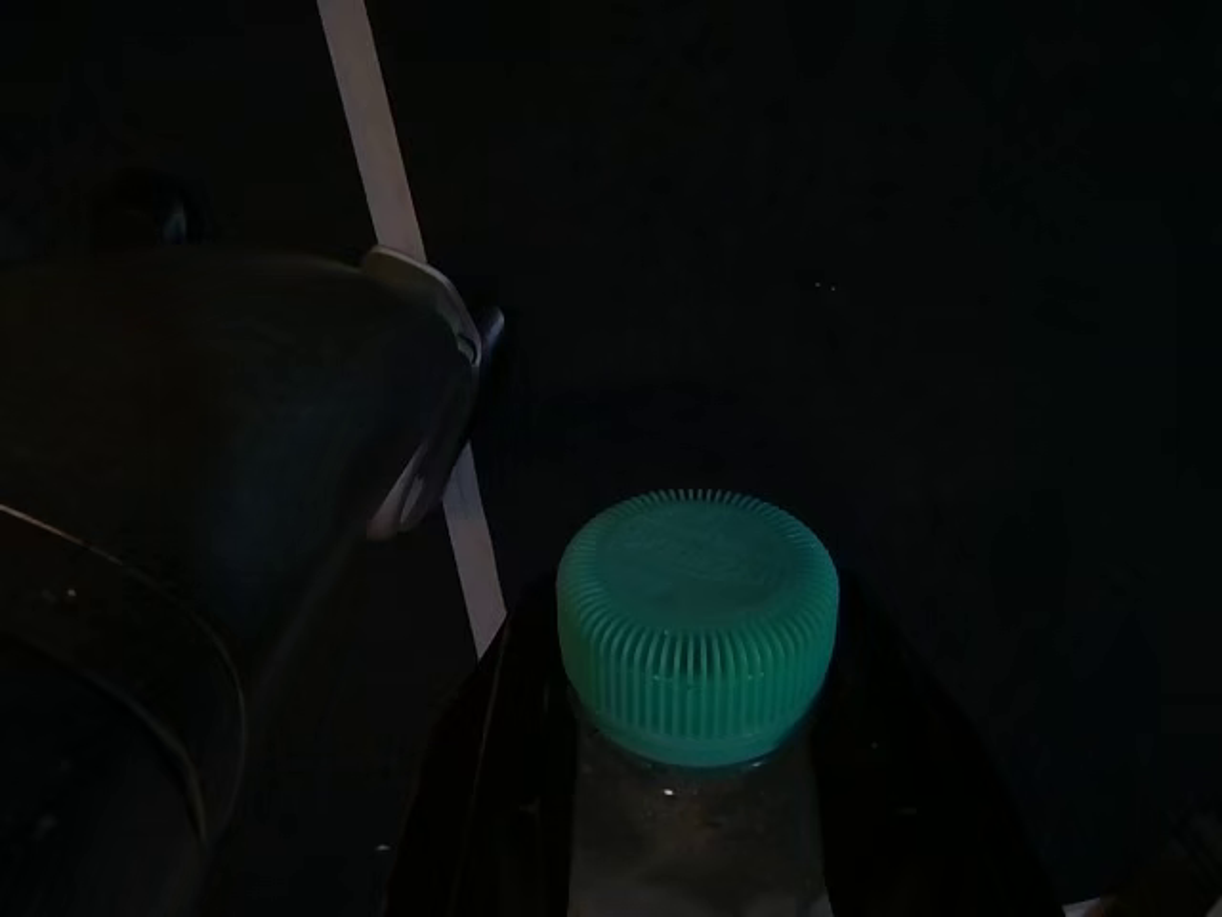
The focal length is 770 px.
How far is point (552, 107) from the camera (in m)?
0.534
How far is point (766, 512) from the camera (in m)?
0.085
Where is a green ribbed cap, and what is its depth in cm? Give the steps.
Pixel: (697, 597)
Edges: (560, 628), (835, 628)
Size in the image = 835 − 560 = 275 px
True size ≈ 2.6 cm
Distance from the camera = focal length × true size ÷ size in the image = 770 × 2.6 ÷ 275 = 7.3 cm
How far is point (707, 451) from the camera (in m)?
0.582
